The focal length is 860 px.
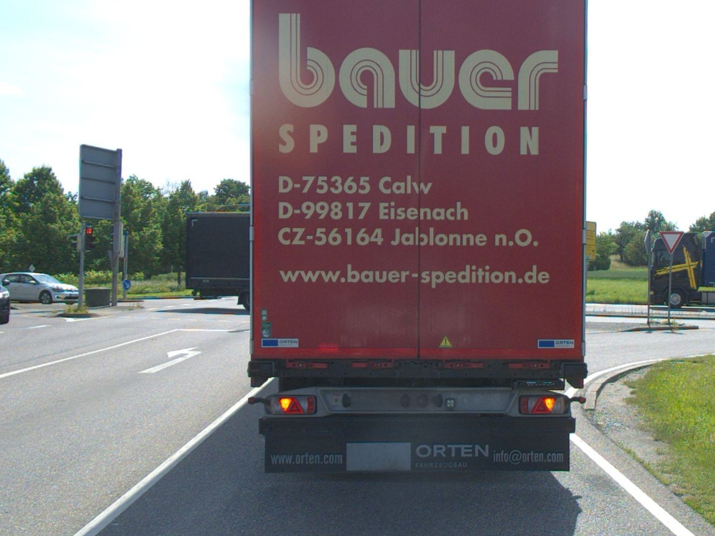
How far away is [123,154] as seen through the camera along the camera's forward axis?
37043 millimetres

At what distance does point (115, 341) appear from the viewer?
20117 mm

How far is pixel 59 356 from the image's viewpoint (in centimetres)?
1655

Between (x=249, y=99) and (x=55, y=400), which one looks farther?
(x=55, y=400)

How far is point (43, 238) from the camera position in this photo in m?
73.3

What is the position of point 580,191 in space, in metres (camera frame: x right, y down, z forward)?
(1.68, -0.55, 6.41)

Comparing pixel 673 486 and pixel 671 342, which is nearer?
pixel 673 486

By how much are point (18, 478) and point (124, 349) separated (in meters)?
11.5

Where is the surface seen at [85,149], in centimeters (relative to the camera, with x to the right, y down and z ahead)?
(-1090, -455, 3552)

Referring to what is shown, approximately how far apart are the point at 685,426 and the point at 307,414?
4522 millimetres

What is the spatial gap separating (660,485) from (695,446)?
1.97m

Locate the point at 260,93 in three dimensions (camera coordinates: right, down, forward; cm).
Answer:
(-72, -124, 650)

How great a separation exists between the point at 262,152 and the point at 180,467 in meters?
2.49

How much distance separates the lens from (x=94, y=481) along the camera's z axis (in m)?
6.59

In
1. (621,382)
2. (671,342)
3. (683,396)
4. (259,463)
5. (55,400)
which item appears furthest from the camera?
(671,342)

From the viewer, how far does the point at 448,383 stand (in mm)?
8665

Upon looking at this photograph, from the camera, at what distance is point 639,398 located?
11.3 meters

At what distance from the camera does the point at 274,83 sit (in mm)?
6485

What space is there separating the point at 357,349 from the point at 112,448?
2.82m

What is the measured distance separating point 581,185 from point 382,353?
75.6 inches

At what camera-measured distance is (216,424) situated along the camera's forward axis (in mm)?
9153

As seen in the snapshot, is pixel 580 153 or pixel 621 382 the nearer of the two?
pixel 580 153

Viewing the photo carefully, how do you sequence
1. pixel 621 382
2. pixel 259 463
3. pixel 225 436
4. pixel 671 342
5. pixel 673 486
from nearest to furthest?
1. pixel 673 486
2. pixel 259 463
3. pixel 225 436
4. pixel 621 382
5. pixel 671 342
